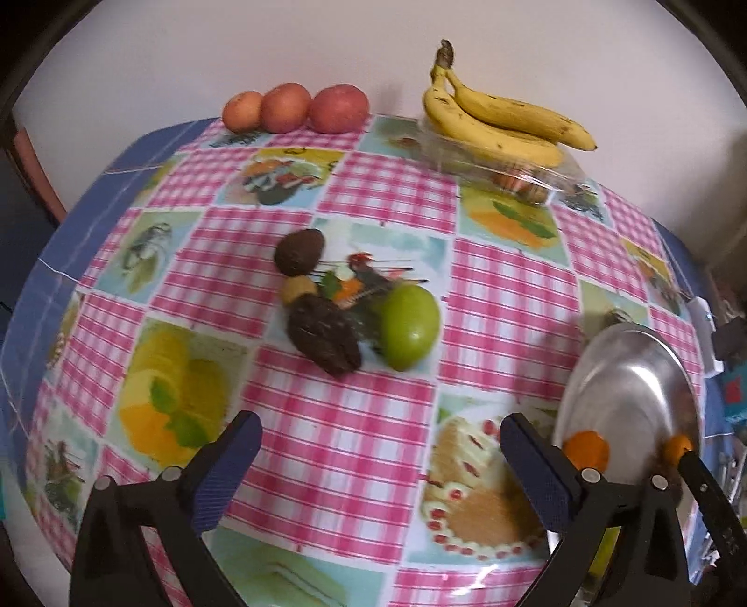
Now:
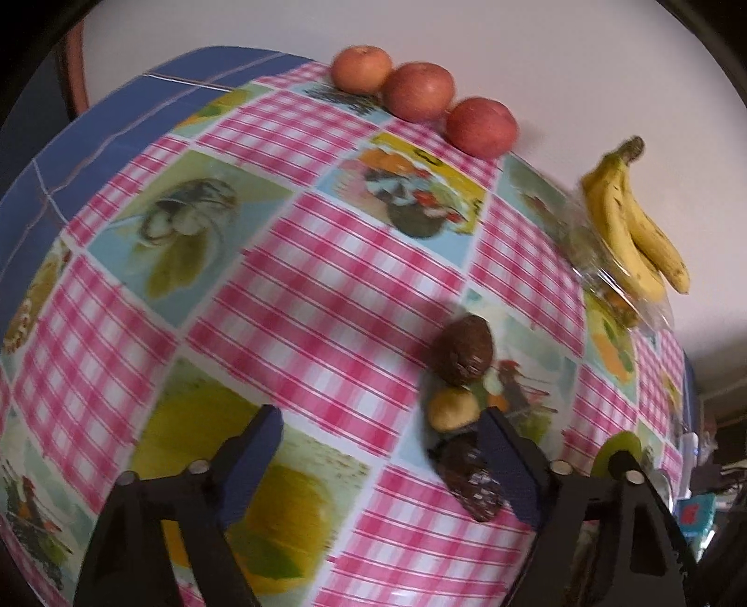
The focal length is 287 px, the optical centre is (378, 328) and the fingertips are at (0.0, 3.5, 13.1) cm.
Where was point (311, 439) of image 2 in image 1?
[212, 338]
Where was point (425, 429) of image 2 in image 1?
[285, 315]
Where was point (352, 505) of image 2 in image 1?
[238, 377]
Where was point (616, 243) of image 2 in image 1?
[454, 129]
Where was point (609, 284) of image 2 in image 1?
[485, 170]
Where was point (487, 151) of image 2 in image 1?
[342, 123]
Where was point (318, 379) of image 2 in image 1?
[216, 303]
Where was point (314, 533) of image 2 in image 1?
[215, 404]
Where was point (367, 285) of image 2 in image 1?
[244, 243]
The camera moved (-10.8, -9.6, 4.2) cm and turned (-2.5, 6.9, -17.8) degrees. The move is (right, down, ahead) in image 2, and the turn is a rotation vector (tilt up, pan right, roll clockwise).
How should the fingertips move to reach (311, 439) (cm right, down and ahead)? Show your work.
Match in image 1: (212, 338)
Lens distortion: too large to triangulate
Estimated depth: about 12.9 cm
Right of the camera: about -3.2 cm
Down from the camera: about 5.4 cm
Offset = (right, down, depth) - fingertips = (-3.2, 5.4, 12.9) - (0.0, 3.5, 13.1) = (-3.2, 1.9, -0.2) cm
Is that point where the fingertips would close? no
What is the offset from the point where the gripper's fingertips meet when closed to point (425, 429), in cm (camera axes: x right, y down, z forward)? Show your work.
Match in image 1: (285, 315)
Lens distortion: small
Corrected for the turn = (285, 315) rotated by (2.5, -6.9, 17.8) degrees = (256, 267)
Parallax in x = 256 - 425 = -169 px
Pixels from centre = 256 - 378 = -122 px
Depth = (focal length * move right - pixels from centre * move ahead) / parallax = (287 * (-10.8) - (-122) * 4.2) / (-169) = (-3099.6 - (-512.4)) / (-169) = -2587.2 / (-169) = 15.3 cm
Right of the camera: about 2.7 cm
Down from the camera: about 5.7 cm
Offset = (right, down, depth) - fingertips = (2.7, 5.7, 15.3) - (0.0, 3.5, 13.1) = (2.7, 2.2, 2.2) cm
Is that point where the fingertips would close? no
